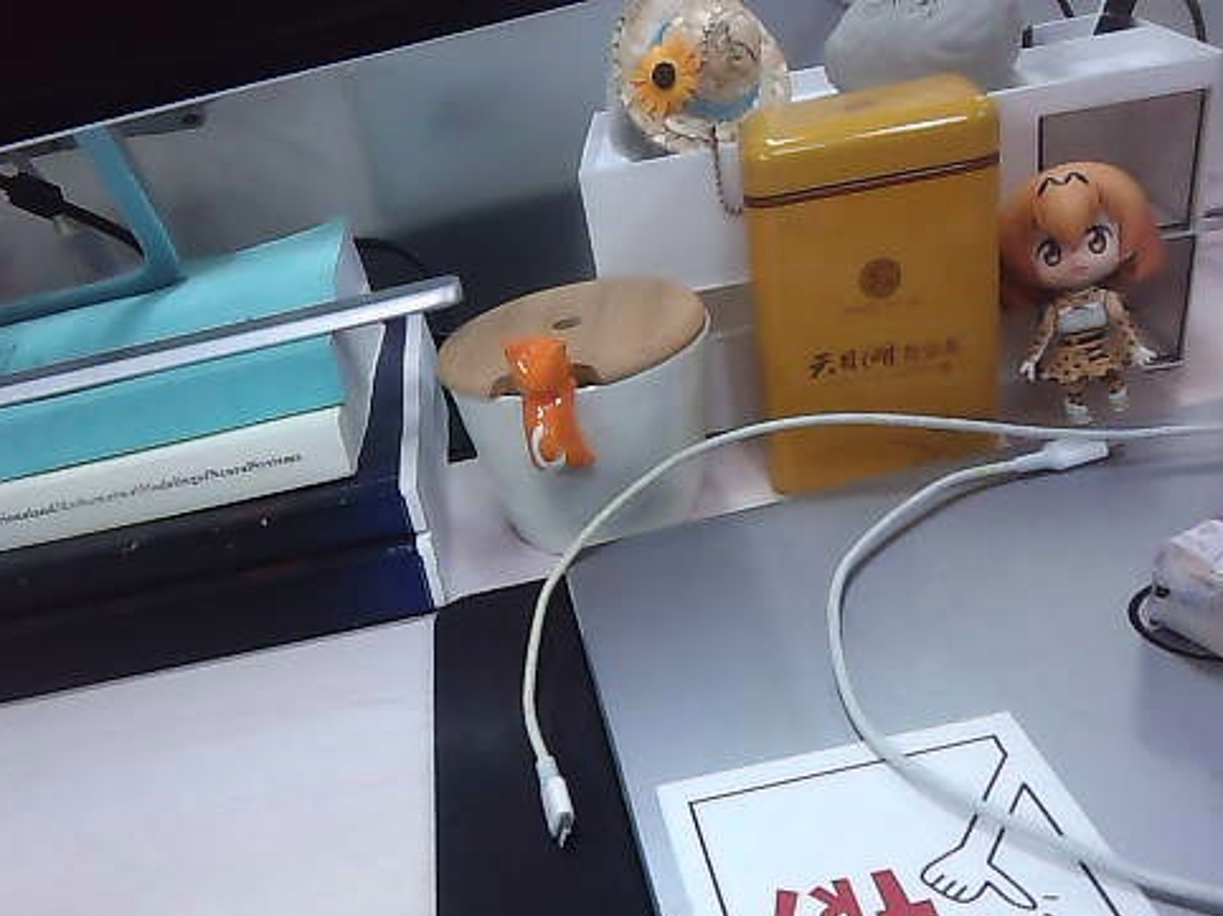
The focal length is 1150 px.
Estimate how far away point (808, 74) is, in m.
0.507
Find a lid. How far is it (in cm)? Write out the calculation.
Pixel: (620, 328)
Edges: (442, 349), (704, 319)
Span in the image = sqrt((704 - 442)^2 + (349 - 319)^2) = 264 px
Actual span: about 10.2 cm
Depth = focal length * actual span / span in the image = 1150 * 10.2 / 264 = 44.4 cm
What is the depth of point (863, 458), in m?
0.440
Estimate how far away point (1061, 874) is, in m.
0.255
